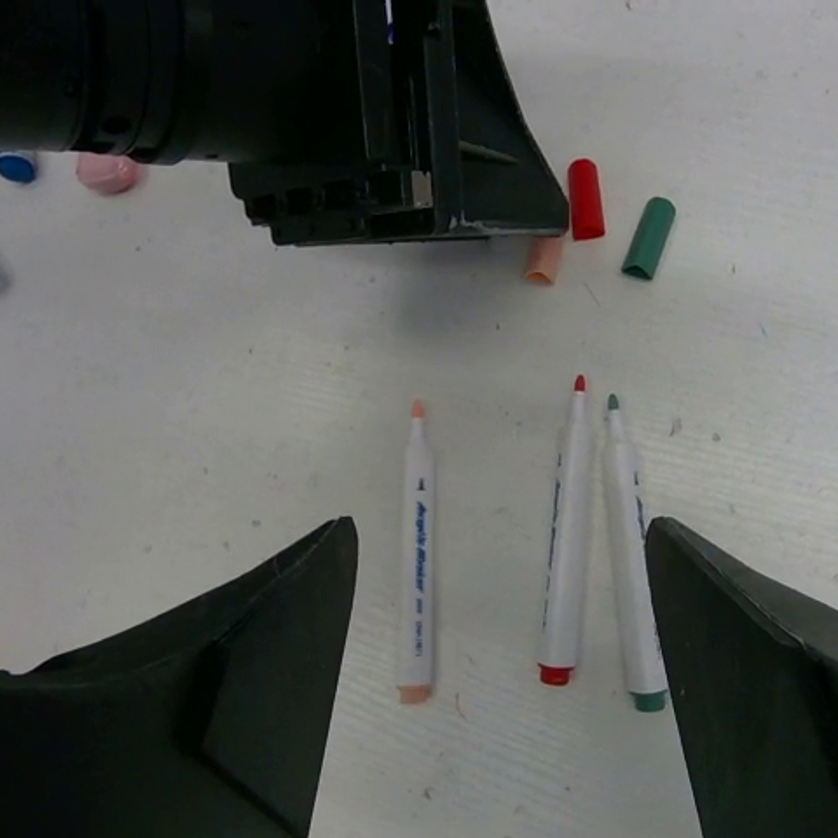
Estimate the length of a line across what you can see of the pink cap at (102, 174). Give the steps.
Actual size ~ 2.8 cm
Opposite edges: (75, 173), (140, 177)
Apparent size = sqrt((140 - 75)**2 + (177 - 173)**2) = 65 px
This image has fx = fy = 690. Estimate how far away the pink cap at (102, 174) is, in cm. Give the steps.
Depth = focal length * actual size / apparent size = 690 * 2.8 / 65 = 29.7 cm
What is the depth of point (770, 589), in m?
0.104
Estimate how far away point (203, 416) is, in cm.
29.2
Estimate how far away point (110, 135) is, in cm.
14.7
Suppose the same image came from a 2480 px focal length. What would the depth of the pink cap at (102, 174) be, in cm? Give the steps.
Depth = focal length * actual size / apparent size = 2480 * 2.8 / 65 = 106.8 cm
